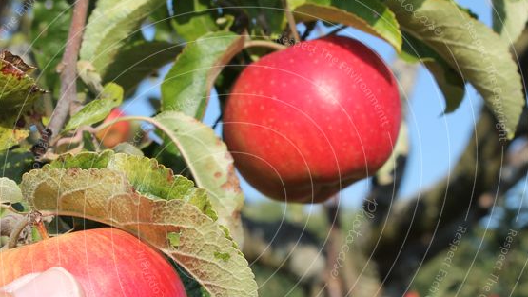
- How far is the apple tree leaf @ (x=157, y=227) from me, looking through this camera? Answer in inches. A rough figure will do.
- That's 15 in.
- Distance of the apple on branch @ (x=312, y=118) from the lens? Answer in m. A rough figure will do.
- 0.46 m from the camera.
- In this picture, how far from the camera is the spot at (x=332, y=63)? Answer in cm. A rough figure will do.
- 46 cm.
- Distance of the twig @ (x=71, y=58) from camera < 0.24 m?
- No
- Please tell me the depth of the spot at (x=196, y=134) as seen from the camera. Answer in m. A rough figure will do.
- About 0.42 m.
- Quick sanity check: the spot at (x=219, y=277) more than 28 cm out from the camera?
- Yes
